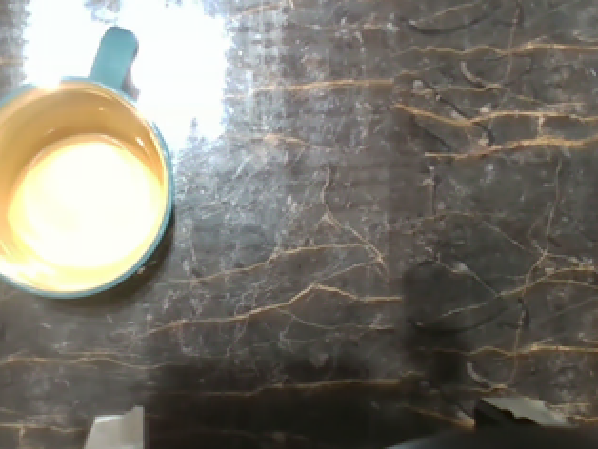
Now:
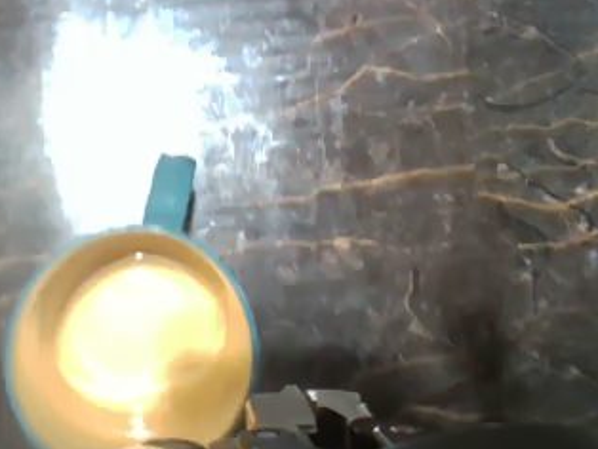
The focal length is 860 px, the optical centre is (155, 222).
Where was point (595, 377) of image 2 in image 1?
[480, 274]
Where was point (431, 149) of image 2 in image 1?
[357, 62]
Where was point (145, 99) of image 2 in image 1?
out of view
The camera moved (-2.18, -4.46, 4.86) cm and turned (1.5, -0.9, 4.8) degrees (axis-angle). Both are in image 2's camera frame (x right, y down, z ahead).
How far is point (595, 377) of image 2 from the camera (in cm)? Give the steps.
Match in image 1: (480, 274)
Lens distortion: small
Without the rotation = (480, 274) rotated by (-1.5, 0.9, -4.8) degrees = (500, 269)
Disparity in y = 269 - 377 = -108 px
Pixels from centre = 269 - 222 = 47 px
Depth = (focal length * move down - pixels from centre * move ahead) / disparity = (860 * (-4.46) - 47 * 4.86) / (-108) = (-3835.6 - 228.42) / (-108) = -4064.02 / (-108) = 37.6 cm
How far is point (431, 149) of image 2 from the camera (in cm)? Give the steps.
Match in image 1: (357, 62)
Lens distortion: small
Without the rotation = (357, 62) rotated by (-1.5, 0.9, -4.8) degrees = (357, 68)
Disparity in y = 68 - 149 = -81 px
Pixels from centre = 68 - 222 = -154 px
Depth = (focal length * move down - pixels from centre * move ahead) / disparity = (860 * (-4.46) - (-154) * 4.86) / (-81) = (-3835.6 - (-748.44)) / (-81) = -3087.16 / (-81) = 38.1 cm
